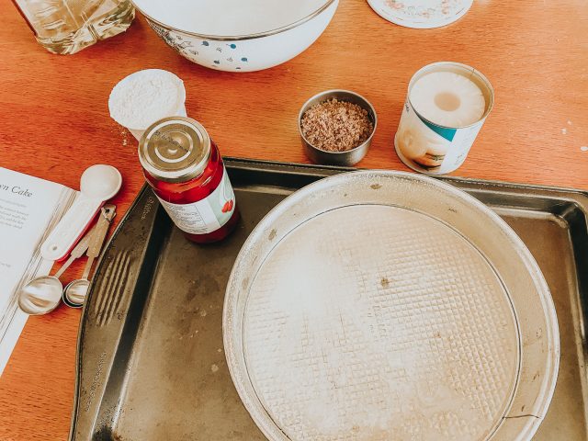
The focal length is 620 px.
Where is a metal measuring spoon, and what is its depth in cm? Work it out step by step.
Pixel: (93, 253)
Edge pixels: (71, 306), (111, 204)
Span in the image = sqrt((111 - 71)^2 + (306 - 204)^2) = 110 px
True span: about 10.3 cm
Distance from the camera = focal length * true span / span in the image = 620 * 10.3 / 110 = 58.1 cm
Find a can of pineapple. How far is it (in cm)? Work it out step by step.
Pixel: (442, 117)
Edge pixels: (416, 170), (467, 65)
Span in the image = sqrt((467 - 416)^2 + (170 - 65)^2) = 117 px
True span: about 10.9 cm
Distance from the camera = focal length * true span / span in the image = 620 * 10.9 / 117 = 57.8 cm
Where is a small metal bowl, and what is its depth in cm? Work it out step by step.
Pixel: (337, 155)
Edge pixels: (331, 164), (345, 90)
Span in the image = sqrt((345 - 331)^2 + (164 - 90)^2) = 75 px
True span: about 7.4 cm
Distance from the camera = focal length * true span / span in the image = 620 * 7.4 / 75 = 61.2 cm
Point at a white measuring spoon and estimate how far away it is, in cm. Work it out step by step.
Pixel: (82, 209)
Edge pixels: (47, 259), (112, 166)
Span in the image = sqrt((112 - 47)^2 + (259 - 166)^2) = 113 px
True span: about 11.3 cm
Distance from the camera = focal length * true span / span in the image = 620 * 11.3 / 113 = 62.0 cm
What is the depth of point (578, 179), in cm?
61.4
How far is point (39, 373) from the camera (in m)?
0.564
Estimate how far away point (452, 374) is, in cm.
52.4
